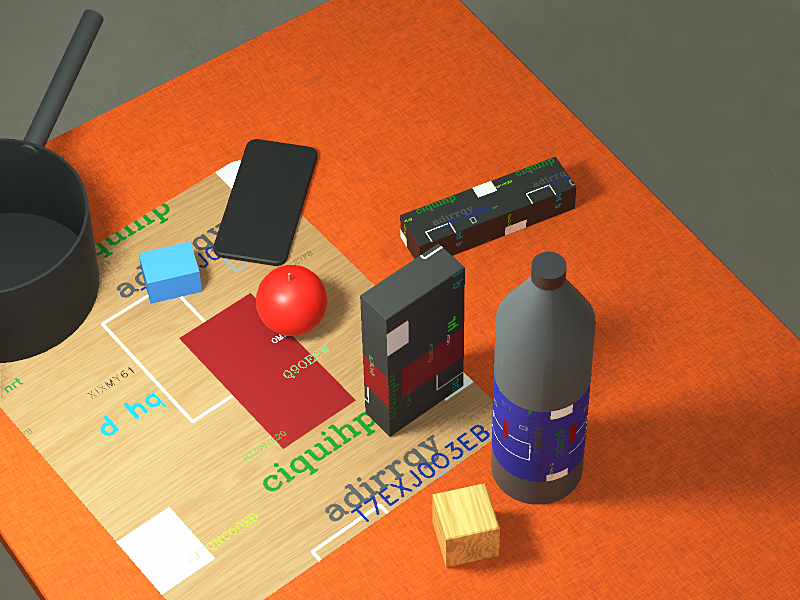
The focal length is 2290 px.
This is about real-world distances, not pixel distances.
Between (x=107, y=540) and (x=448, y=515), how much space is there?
32.4 centimetres

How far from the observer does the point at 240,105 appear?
8.161 ft

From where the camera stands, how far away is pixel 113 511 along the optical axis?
2.175 m

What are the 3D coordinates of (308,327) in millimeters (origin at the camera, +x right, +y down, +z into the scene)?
(-90, 27, 2267)

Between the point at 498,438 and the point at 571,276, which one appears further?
the point at 571,276

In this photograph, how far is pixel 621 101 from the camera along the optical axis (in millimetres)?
3497

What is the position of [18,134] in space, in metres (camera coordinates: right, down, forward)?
(-0.578, -0.251, 3.473)

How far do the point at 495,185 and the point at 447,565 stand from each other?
0.437 metres

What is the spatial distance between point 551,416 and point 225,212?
497 millimetres

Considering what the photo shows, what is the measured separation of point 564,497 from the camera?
217.8 centimetres

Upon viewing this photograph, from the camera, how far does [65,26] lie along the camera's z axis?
3610 millimetres

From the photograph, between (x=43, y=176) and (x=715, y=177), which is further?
(x=715, y=177)

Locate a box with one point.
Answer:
(413, 339)

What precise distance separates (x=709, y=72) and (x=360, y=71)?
3.756 feet

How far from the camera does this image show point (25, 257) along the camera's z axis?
7.737 feet

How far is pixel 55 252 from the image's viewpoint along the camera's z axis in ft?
7.748

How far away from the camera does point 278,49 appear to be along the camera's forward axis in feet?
8.324

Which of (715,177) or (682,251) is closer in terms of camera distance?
(682,251)
